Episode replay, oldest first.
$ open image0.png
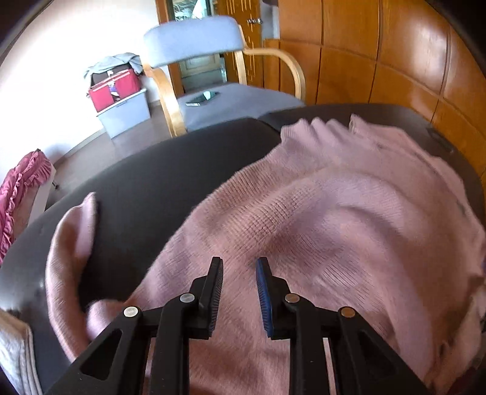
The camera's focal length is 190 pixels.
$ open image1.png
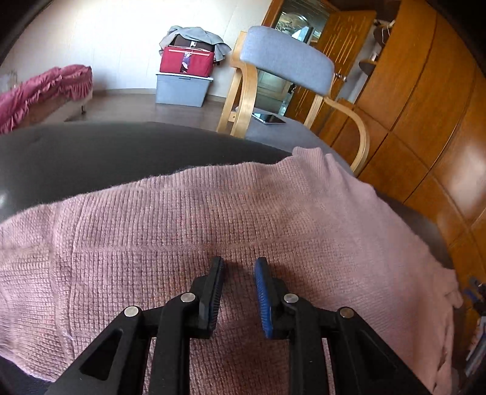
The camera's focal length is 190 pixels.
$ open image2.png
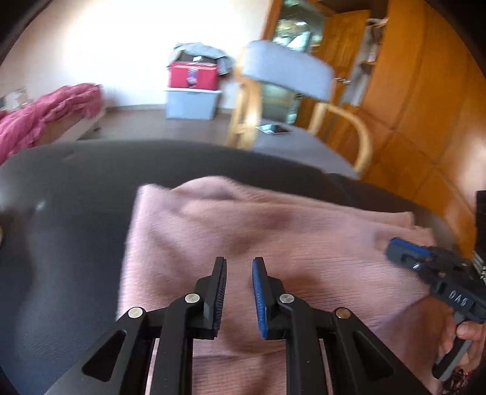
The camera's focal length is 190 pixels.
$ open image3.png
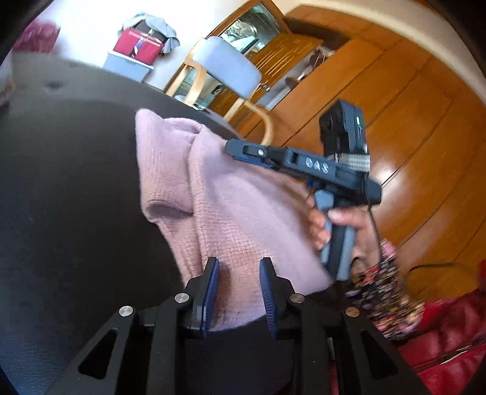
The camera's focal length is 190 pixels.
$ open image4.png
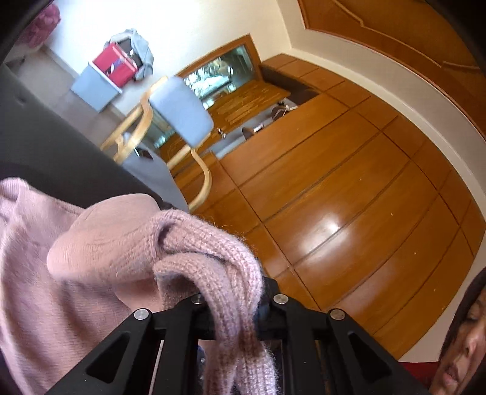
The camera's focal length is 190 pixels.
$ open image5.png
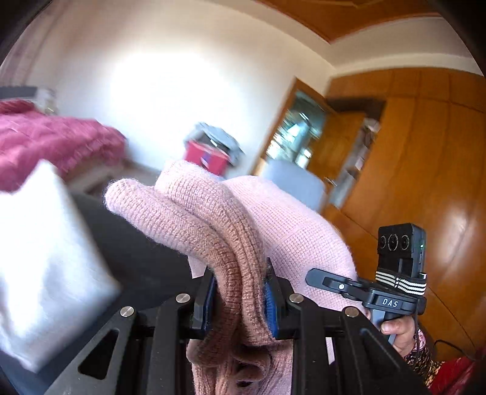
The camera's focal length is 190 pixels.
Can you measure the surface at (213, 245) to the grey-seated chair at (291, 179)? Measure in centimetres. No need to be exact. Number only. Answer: 107
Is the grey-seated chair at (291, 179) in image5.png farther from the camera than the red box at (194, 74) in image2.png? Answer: No.
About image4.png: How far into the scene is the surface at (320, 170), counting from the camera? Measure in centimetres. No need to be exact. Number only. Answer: 132
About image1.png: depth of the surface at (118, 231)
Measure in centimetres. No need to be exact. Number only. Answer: 11
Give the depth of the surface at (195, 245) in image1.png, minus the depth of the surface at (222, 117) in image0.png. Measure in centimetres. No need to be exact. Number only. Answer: -40
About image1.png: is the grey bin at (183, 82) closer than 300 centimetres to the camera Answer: Yes.
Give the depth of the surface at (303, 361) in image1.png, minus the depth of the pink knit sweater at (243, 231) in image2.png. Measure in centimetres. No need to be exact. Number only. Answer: -10
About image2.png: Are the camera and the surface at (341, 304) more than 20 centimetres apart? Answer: No.
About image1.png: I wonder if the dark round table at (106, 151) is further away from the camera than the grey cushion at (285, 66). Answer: No.
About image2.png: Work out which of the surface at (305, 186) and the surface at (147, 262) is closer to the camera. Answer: surface at (147, 262)
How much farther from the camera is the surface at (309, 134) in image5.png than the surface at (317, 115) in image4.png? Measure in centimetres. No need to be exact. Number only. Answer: 132
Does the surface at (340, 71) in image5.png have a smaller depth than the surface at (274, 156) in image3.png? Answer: No.
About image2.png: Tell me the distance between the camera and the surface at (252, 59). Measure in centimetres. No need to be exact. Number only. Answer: 60
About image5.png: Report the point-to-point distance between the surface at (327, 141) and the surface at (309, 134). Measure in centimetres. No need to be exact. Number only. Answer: 43
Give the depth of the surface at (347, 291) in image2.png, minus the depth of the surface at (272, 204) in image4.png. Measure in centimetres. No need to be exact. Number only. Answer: -126
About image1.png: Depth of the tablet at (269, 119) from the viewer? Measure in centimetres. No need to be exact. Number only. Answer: 64
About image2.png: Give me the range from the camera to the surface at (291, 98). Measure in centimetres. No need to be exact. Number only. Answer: 289
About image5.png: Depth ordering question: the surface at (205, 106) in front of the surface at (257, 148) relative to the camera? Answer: Yes.
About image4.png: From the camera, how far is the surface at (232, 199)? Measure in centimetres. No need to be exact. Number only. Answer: 152
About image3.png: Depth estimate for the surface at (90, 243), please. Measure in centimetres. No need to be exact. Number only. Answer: 8
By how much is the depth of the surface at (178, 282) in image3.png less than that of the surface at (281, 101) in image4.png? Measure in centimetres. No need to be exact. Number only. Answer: 175
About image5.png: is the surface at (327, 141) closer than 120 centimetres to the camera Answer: No.
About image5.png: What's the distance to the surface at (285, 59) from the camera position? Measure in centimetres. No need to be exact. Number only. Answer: 200
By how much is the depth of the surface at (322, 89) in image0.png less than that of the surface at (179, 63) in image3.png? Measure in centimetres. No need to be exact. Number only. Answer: 79
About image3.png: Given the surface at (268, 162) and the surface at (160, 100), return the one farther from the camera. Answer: surface at (160, 100)
